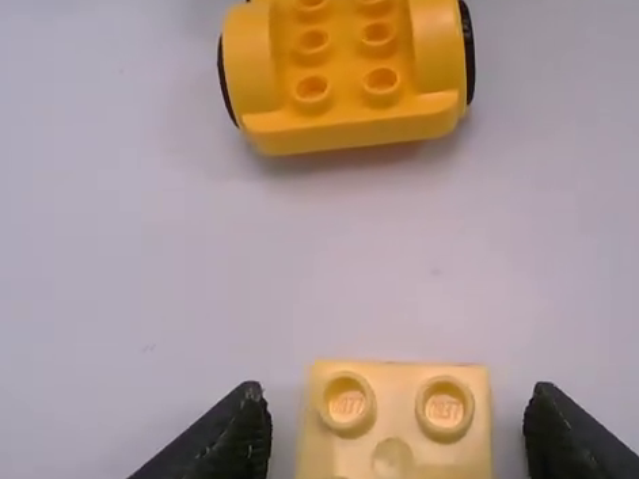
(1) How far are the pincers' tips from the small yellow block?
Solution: ~1.1 centimetres.
